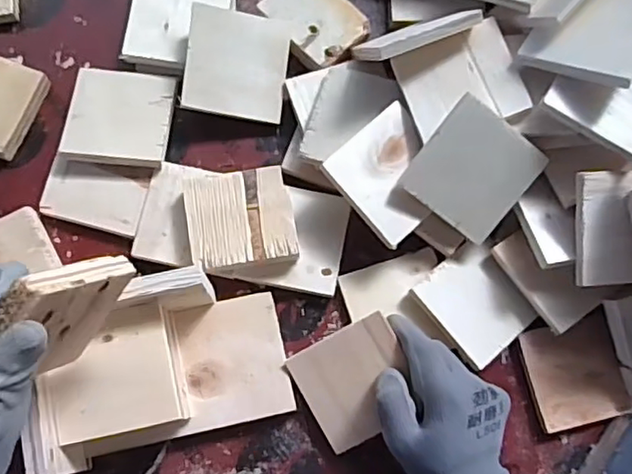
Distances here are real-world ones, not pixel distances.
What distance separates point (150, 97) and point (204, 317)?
21.1 cm

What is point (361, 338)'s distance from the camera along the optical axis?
1.620 feet

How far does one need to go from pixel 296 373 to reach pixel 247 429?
64 millimetres

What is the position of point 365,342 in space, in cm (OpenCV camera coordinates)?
(4.0, 8.8, 49.3)

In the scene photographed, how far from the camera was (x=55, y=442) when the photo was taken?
41.7 centimetres

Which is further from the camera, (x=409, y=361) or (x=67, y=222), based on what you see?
(x=67, y=222)

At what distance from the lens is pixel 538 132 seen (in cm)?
50.6

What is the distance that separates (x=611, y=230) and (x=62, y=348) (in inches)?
16.53

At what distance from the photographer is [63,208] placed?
0.535m

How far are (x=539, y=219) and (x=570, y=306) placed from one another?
0.076 metres

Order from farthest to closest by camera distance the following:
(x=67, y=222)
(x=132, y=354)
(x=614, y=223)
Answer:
(x=67, y=222), (x=614, y=223), (x=132, y=354)

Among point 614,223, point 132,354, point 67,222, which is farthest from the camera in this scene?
point 67,222

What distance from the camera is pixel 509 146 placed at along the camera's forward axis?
499 mm

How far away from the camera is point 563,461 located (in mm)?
508

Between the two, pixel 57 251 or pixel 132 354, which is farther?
pixel 57 251

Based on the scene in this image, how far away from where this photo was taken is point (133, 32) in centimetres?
57.1

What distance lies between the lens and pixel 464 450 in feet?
1.441

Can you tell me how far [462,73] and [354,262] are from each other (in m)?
0.182

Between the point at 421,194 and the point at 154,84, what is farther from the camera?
the point at 154,84

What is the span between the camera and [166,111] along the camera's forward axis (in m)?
0.555

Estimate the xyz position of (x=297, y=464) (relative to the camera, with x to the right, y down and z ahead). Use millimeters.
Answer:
(-16, 191, 492)

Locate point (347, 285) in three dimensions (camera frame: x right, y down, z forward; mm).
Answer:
(27, 44, 531)

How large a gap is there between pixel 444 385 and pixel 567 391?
14.0 cm
